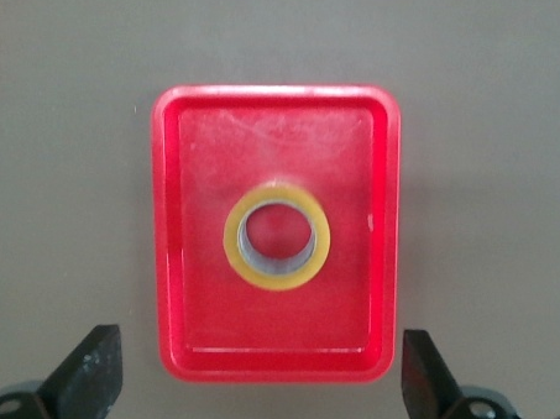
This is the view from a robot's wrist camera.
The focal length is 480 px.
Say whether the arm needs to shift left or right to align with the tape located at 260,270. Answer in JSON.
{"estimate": "left"}
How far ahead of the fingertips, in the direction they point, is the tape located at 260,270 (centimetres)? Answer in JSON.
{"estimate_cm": 34.0}
